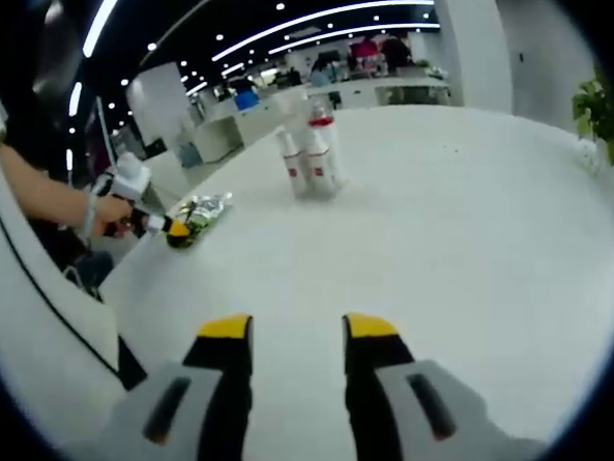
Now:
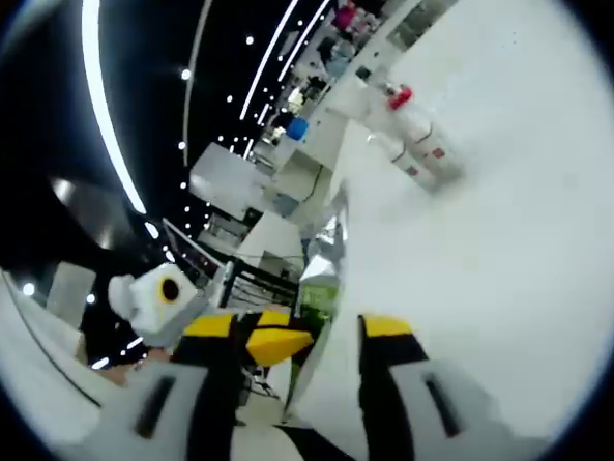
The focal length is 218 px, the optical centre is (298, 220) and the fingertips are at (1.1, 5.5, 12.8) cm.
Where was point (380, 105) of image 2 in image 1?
[304, 116]
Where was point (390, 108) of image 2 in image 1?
[309, 122]
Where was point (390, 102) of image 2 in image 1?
[312, 119]
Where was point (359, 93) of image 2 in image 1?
[297, 101]
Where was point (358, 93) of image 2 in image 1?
[297, 100]
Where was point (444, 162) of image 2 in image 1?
[320, 180]
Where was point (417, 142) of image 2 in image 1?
[310, 155]
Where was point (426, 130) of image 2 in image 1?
[321, 150]
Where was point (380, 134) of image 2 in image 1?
[289, 134]
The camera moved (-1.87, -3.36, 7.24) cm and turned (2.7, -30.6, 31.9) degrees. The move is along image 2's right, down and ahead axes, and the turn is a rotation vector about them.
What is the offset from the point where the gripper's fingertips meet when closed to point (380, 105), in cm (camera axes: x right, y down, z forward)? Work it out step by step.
Match in image 1: (304, 116)
Lens distortion: too large to triangulate
Depth ≈ 23.2 cm
Right of the camera ≈ 10.3 cm
Down from the camera ≈ -14.5 cm
Offset = (right, down, depth) - fingertips = (10.3, -14.5, 23.2) - (1.1, 5.5, 12.8) = (9.2, -20.0, 10.4) cm
Between the fingers? no
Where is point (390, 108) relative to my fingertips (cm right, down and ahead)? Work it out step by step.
Match in image 1: (309, 122)
Lens distortion: too large to triangulate
Depth ≈ 22.7 cm
Right of the camera ≈ 11.5 cm
Down from the camera ≈ -13.9 cm
Offset = (right, down, depth) - fingertips = (11.5, -13.9, 22.7) - (1.1, 5.5, 12.8) = (10.4, -19.4, 9.9) cm
Between the fingers? no
